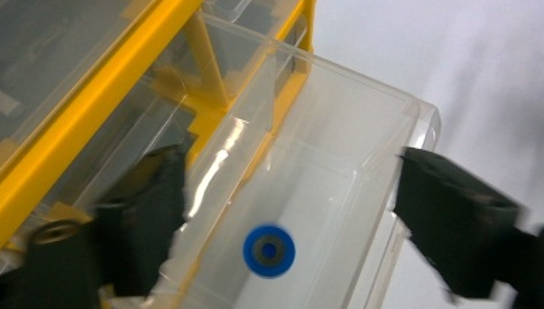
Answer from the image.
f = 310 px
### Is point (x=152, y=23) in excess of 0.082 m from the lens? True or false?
true

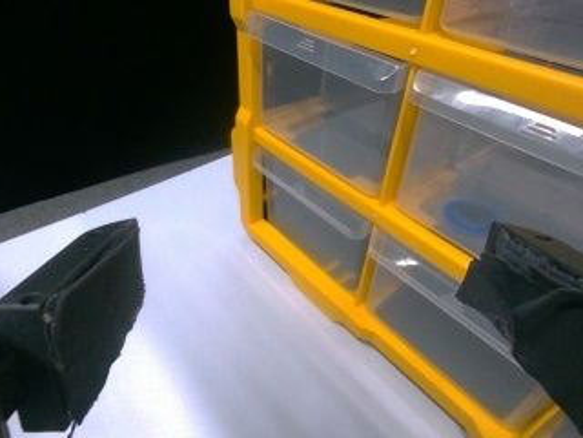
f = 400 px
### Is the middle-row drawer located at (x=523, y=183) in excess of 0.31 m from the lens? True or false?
false

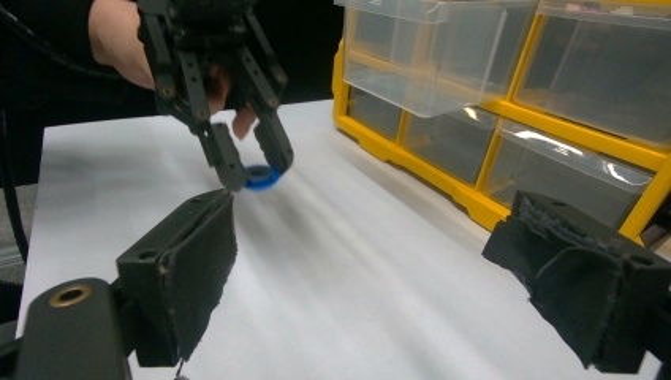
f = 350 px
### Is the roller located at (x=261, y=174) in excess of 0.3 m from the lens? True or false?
false

